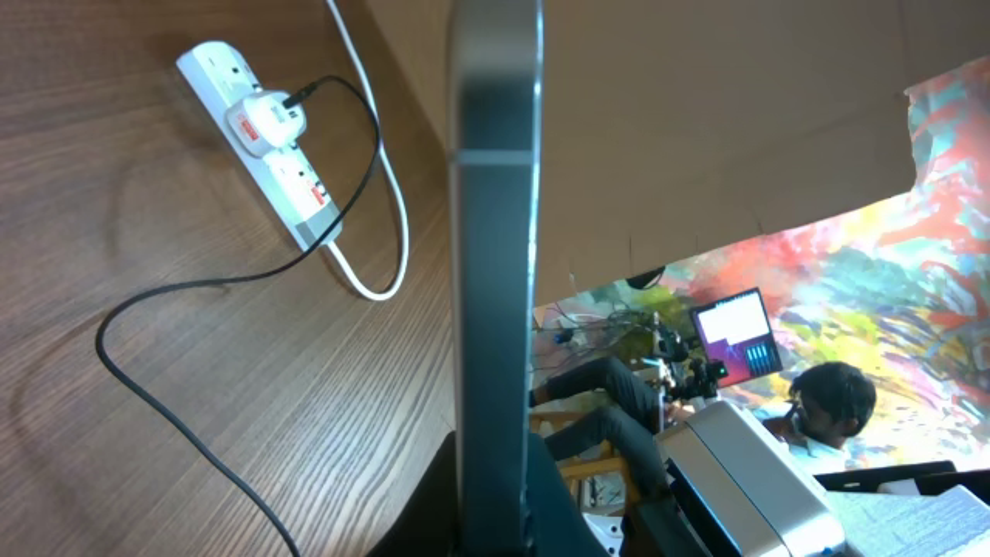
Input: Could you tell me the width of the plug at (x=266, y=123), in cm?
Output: approx. 5 centimeters
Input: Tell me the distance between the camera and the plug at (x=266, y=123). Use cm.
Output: approx. 43 centimeters
